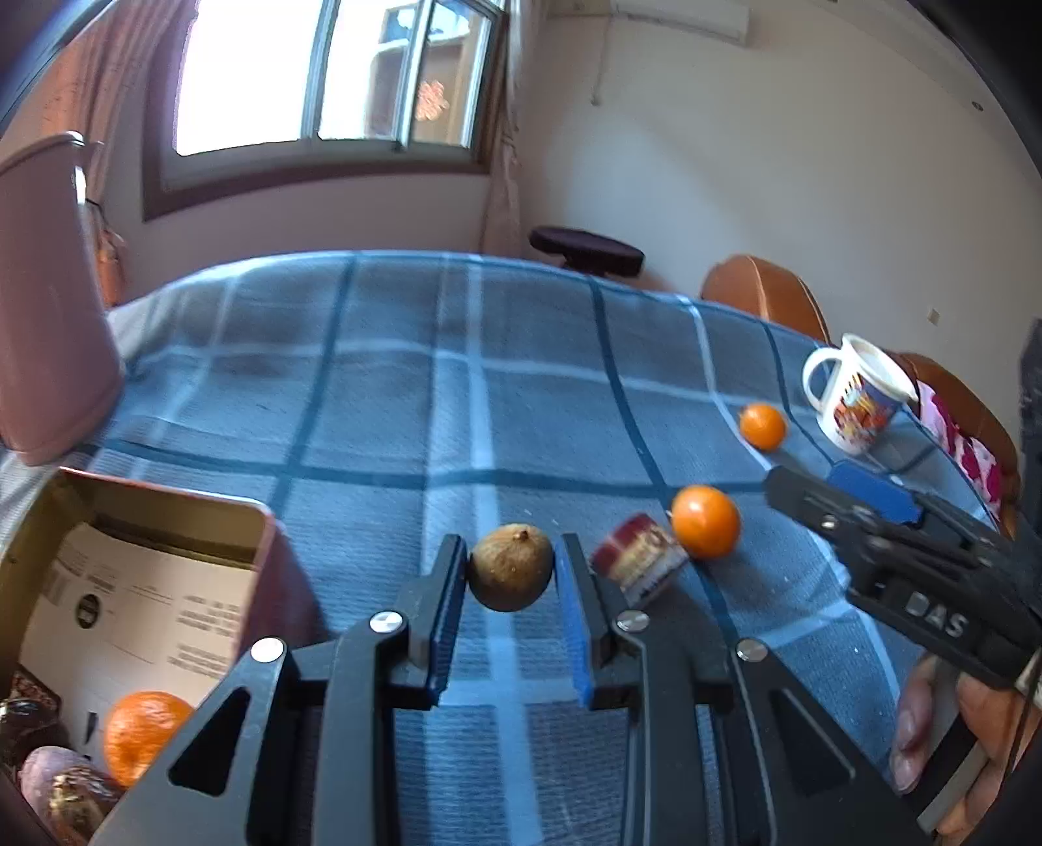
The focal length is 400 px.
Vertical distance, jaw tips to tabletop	3.3 cm
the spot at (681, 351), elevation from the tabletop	2.3 cm
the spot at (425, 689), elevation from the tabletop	6.5 cm
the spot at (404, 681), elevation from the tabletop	6.4 cm
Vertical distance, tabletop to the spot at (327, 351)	1.5 cm
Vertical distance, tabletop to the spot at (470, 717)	0.0 cm
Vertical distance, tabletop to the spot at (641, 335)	2.8 cm
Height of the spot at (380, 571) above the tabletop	0.0 cm
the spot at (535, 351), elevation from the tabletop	1.6 cm
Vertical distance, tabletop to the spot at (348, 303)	3.5 cm
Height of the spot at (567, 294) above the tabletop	4.5 cm
